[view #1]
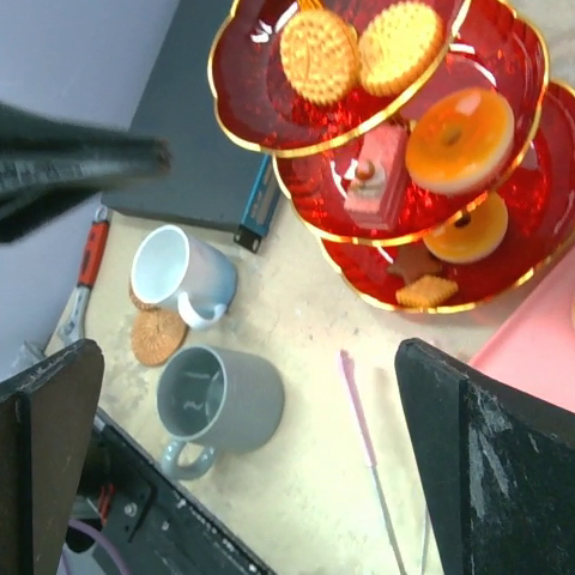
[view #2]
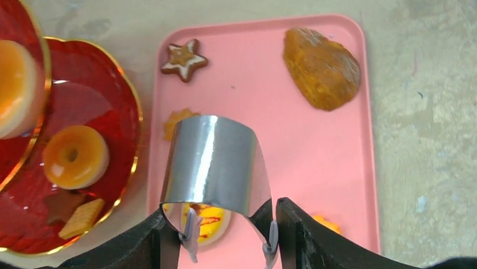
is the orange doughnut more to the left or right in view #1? right
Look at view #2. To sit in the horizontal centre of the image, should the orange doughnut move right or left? right
